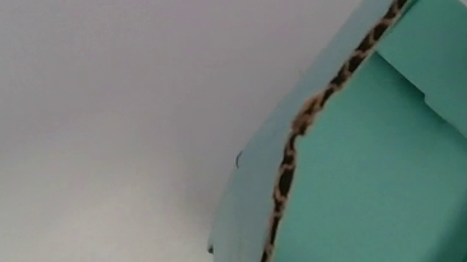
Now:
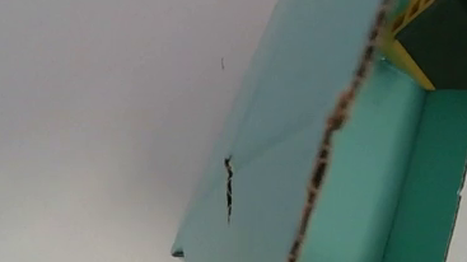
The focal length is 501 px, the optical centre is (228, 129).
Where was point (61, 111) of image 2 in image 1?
[120, 100]
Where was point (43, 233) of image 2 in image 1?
[88, 233]
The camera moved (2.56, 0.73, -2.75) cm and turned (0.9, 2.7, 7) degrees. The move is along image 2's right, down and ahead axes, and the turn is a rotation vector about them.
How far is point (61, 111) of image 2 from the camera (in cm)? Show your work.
Same point in image 1: (120, 100)
Lens distortion: small
Corrected for the turn = (120, 100) rotated by (-0.9, -2.7, -7) degrees = (93, 123)
Disparity in x = 93 - 61 = 32 px
Pixels from centre = 93 - 228 = -135 px
Depth = (focal length * move right - pixels from centre * move ahead) / disparity = (501 * 2.56 - (-135) * (-2.75)) / 32 = (1282.56 - 371.25) / 32 = 911.31 / 32 = 28.5 cm
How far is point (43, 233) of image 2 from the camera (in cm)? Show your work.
Same point in image 1: (88, 233)
Lens distortion: small
Corrected for the turn = (88, 233) rotated by (-0.9, -2.7, -7) degrees = (76, 261)
Disparity in x = 76 - 43 = 33 px
Pixels from centre = 76 - 228 = -152 px
Depth = (focal length * move right - pixels from centre * move ahead) / disparity = (501 * 2.56 - (-152) * (-2.75)) / 33 = (1282.56 - 418) / 33 = 864.56 / 33 = 26.2 cm
